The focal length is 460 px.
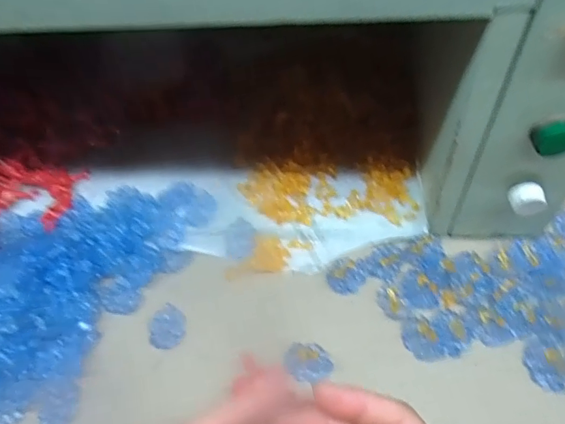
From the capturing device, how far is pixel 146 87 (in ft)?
1.653

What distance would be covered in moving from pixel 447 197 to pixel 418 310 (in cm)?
9.9

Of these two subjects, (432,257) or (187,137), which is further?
(187,137)

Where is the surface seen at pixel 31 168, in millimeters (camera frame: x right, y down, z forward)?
(-260, -45, 477)

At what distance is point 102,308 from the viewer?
412 millimetres

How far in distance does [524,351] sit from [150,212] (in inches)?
13.77

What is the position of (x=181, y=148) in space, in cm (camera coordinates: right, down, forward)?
(-11.3, -7.1, 51.4)

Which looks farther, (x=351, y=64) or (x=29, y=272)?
(x=351, y=64)

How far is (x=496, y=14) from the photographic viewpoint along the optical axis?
26.1cm

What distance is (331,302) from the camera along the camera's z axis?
0.414 meters

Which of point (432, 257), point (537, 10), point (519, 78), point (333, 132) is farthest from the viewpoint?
point (333, 132)

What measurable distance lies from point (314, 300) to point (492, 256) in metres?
0.166

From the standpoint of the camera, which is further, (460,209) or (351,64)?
(351,64)

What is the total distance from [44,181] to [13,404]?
0.710 feet

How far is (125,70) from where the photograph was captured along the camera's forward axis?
19.53 inches

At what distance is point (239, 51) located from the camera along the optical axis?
1.650 feet

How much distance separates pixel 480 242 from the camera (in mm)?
431

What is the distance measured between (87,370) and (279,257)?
0.625ft

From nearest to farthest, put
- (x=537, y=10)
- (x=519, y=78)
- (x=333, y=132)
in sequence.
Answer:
(x=537, y=10)
(x=519, y=78)
(x=333, y=132)

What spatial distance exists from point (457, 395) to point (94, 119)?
1.446 feet

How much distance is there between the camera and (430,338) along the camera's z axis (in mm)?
377

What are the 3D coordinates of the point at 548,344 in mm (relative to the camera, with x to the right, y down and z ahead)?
(214, 106, 371)

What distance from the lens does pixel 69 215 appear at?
44.2cm
